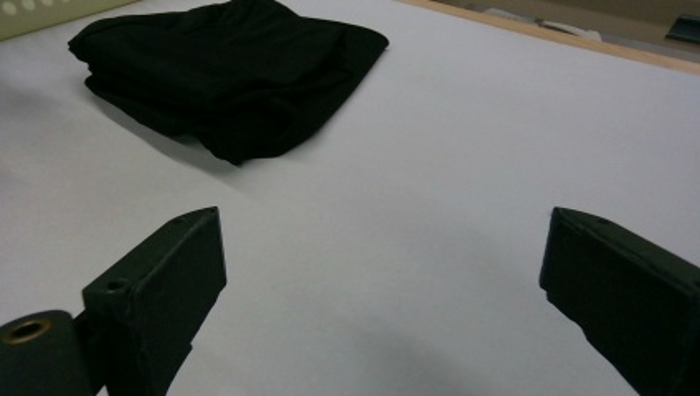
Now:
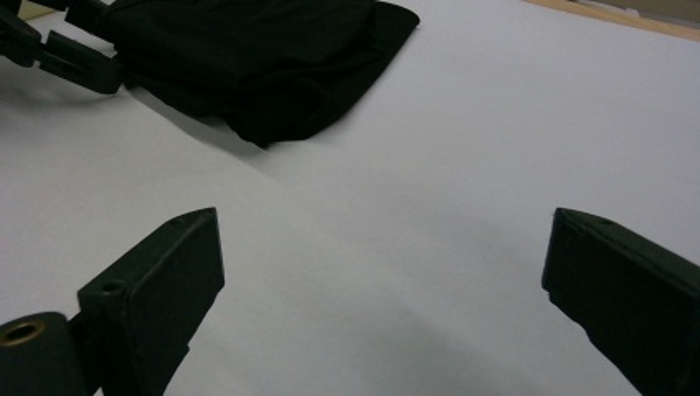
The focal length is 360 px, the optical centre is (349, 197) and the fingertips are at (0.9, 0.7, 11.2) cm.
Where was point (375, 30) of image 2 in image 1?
[345, 52]
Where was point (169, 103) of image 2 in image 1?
[143, 122]
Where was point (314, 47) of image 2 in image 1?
[286, 68]
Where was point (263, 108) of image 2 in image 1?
[236, 126]
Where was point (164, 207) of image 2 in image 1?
[137, 224]
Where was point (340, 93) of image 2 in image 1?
[312, 112]
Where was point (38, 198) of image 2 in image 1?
[8, 219]
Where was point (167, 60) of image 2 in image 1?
[141, 81]
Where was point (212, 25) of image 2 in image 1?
[185, 47]
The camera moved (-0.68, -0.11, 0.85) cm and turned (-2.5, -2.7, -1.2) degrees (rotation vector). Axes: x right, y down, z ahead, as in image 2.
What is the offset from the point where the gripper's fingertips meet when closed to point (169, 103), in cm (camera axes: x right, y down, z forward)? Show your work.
Match in image 1: (143, 122)
Lens distortion: small
Without the rotation = (143, 122) rotated by (2.5, 2.7, 1.2) degrees = (165, 103)
Shift in x = 165 - 169 = -4 px, too small to triangulate
Depth by eye ≈ 21.8 cm
Right of the camera = (x - centre x) × depth / focal length = (169 - 349) × 21.8 / 360 = -10.9 cm
Down from the camera = (y - centre y) × depth / focal length = (103 - 197) × 21.8 / 360 = -5.7 cm
From the fingertips = (right, down, depth) - fingertips = (-10.9, -5.7, 21.8) - (0.9, 0.7, 11.2) = (-11.8, -6.4, 10.6) cm
Would the fingertips close on that exact spot? no
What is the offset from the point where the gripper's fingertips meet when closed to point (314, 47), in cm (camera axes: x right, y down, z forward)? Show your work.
Match in image 1: (286, 68)
Lens distortion: small
Without the rotation = (286, 68) rotated by (2.5, 2.7, 1.2) degrees = (305, 50)
Shift in x = 305 - 314 = -9 px, too small to triangulate
Depth by eye ≈ 23.0 cm
Right of the camera = (x - centre x) × depth / focal length = (314 - 349) × 23.0 / 360 = -2.2 cm
Down from the camera = (y - centre y) × depth / focal length = (47 - 197) × 23.0 / 360 = -9.6 cm
From the fingertips = (right, down, depth) - fingertips = (-2.2, -9.6, 23.0) - (0.9, 0.7, 11.2) = (-3.1, -10.3, 11.8) cm
Would the fingertips close on that exact spot? no
